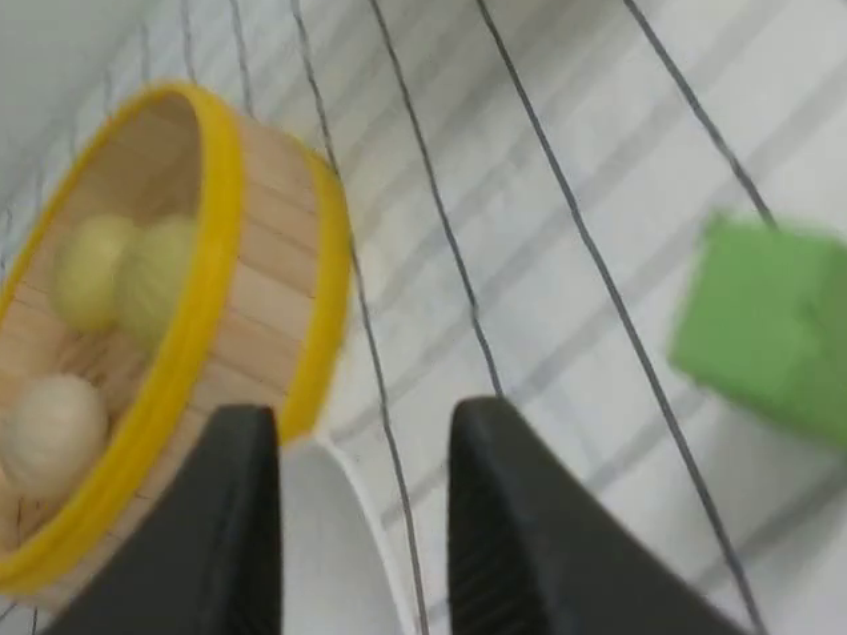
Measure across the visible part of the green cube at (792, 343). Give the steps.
Actual span ≈ 3.8 cm
Edges: (764, 415), (835, 238)
Span in the image = √((835 − 764)² + (415 − 238)²) = 191 px
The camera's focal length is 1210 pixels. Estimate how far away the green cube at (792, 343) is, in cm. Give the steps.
Distance from the camera = focal length × actual span / span in the image = 1210 × 3.8 / 191 = 24.1 cm
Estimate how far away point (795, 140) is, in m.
0.30
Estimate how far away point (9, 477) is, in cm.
53.0
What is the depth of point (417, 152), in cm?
44.8
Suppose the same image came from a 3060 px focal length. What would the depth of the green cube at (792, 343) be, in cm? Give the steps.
Distance from the camera = focal length × actual span / span in the image = 3060 × 3.8 / 191 = 60.9 cm
